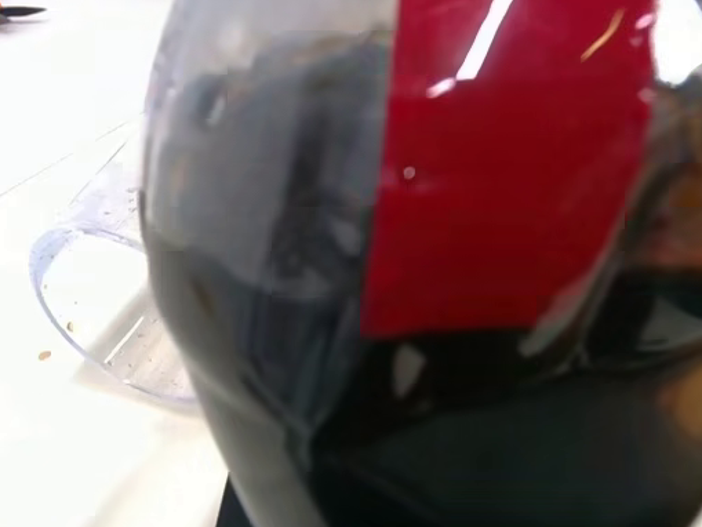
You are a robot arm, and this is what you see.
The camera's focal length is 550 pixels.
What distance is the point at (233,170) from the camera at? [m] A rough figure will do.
0.10

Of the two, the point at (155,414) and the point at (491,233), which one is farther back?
point at (155,414)

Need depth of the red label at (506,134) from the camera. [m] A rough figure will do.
0.09

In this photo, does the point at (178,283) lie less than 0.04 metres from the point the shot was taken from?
No.

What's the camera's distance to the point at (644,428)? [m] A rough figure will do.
0.09

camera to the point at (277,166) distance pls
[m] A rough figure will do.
0.10

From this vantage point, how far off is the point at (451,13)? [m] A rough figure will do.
0.10

